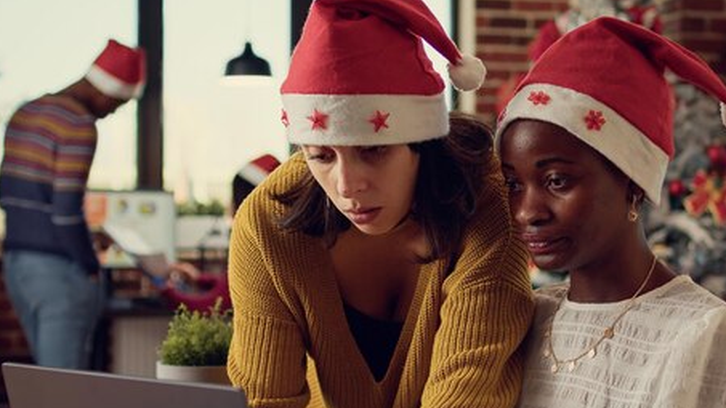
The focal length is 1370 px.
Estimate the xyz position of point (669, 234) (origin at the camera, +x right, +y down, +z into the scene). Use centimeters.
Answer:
(99, 10, 439)

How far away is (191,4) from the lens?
6593mm

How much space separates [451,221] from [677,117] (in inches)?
110

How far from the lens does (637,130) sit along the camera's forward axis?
1544 mm

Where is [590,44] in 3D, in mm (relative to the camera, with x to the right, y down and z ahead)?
(263, -185, 1574)

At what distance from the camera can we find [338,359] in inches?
70.3

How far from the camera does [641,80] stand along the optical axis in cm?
156

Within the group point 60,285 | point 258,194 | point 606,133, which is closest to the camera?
point 606,133

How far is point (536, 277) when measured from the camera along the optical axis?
14.6 feet

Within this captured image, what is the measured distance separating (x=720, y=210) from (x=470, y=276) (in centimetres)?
283

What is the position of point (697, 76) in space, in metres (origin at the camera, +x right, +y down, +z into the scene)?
(0.38, -0.15, 1.56)

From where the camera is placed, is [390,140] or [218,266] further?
[218,266]

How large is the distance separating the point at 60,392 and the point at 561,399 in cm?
57

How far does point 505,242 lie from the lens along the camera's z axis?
5.58 feet

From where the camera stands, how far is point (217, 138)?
6610 millimetres

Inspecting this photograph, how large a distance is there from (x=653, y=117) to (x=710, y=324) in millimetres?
272

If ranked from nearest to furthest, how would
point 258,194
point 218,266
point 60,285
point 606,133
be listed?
1. point 606,133
2. point 258,194
3. point 60,285
4. point 218,266

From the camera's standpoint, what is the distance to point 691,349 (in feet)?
4.65

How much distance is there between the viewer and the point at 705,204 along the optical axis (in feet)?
14.2

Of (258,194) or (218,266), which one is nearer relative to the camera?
(258,194)

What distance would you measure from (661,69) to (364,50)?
0.35 metres

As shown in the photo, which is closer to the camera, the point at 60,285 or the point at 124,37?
the point at 60,285

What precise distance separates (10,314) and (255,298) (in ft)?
14.8
